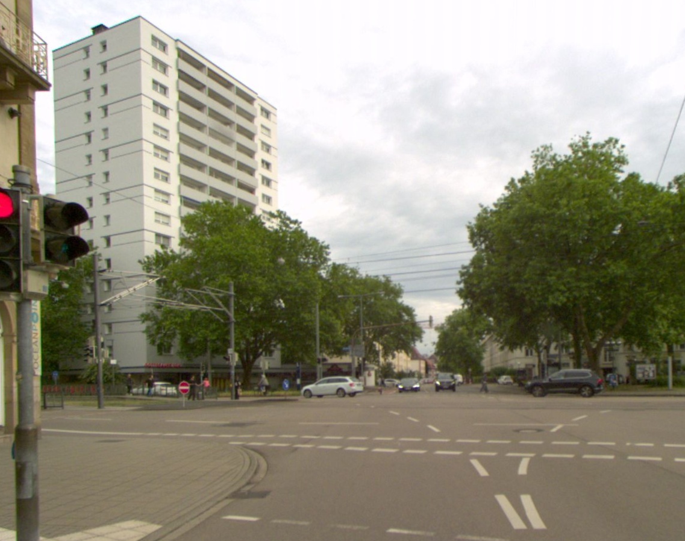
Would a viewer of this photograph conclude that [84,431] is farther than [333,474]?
Yes

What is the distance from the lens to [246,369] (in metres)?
80.9

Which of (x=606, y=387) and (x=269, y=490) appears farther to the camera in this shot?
(x=606, y=387)

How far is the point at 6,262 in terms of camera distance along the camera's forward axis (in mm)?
4648

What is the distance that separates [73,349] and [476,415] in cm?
6233

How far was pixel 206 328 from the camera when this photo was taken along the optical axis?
5796cm

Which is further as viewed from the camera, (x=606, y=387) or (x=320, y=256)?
(x=320, y=256)

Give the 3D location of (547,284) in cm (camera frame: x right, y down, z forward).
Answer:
(1468, 93, 3775)

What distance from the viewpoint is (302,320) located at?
192ft

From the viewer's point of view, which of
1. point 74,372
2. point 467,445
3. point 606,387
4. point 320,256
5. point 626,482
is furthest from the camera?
point 74,372

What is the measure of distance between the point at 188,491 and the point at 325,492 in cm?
205

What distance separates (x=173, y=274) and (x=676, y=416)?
54.0 metres

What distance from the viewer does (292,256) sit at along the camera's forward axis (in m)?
69.9

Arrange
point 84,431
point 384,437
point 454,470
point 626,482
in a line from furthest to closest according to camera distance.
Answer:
point 84,431, point 384,437, point 454,470, point 626,482

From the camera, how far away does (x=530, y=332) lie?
65.7 metres

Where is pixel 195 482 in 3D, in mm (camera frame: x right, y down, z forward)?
(-2309, 3382, 8670)

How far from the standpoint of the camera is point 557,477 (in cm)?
777

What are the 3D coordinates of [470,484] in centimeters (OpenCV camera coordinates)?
(194, 319, 769)

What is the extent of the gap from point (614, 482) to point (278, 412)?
17899mm

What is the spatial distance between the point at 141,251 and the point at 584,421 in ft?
215

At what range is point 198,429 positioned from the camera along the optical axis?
60.5 ft

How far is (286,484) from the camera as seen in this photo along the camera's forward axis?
8582 mm

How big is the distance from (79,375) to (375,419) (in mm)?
67511
